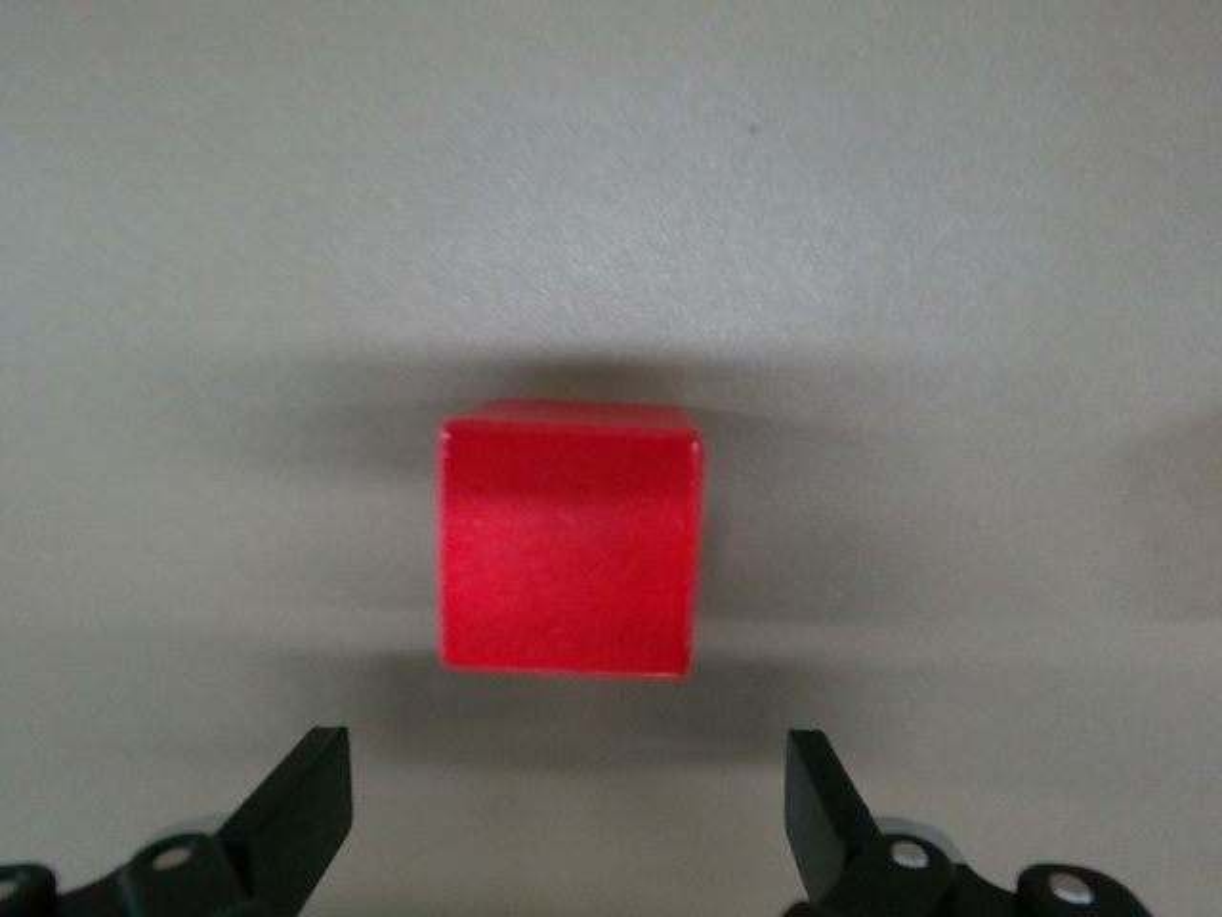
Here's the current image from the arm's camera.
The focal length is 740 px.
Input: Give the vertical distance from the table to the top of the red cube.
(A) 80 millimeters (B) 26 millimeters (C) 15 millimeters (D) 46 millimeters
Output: (D)
